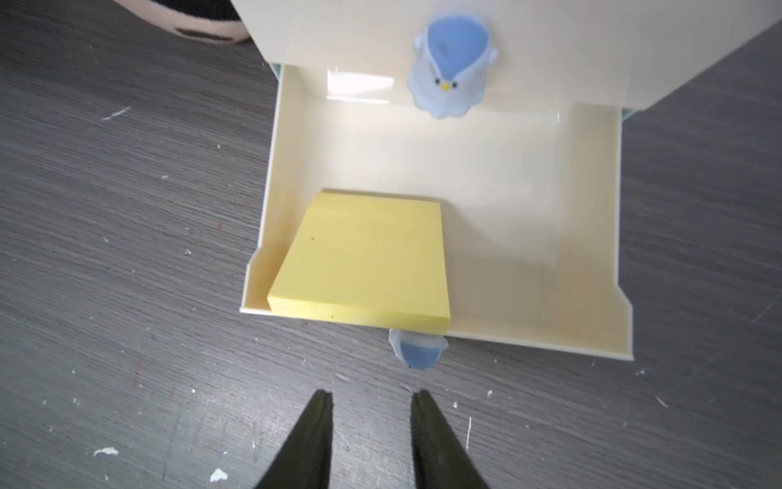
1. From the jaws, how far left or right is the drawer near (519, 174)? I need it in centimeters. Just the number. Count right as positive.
8.7
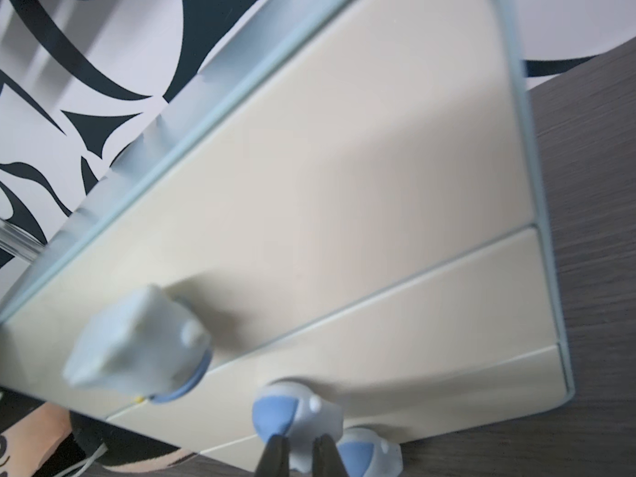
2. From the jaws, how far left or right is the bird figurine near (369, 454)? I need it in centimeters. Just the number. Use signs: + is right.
2.4
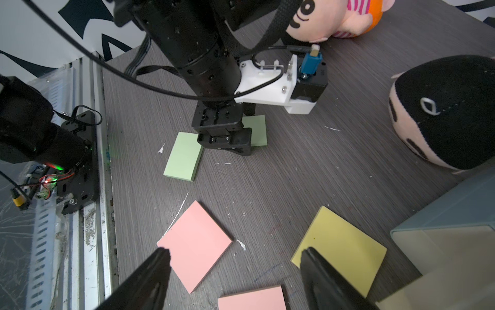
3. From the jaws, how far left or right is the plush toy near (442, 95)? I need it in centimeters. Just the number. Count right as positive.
20.6
